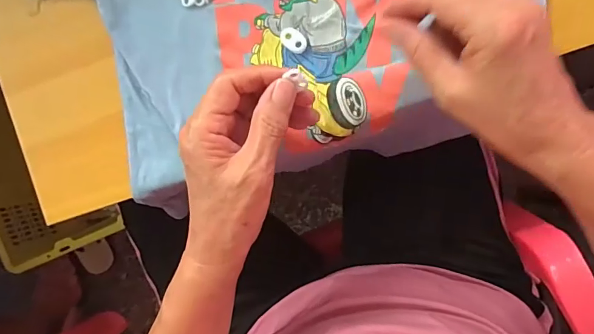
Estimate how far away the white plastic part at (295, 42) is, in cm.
33.4
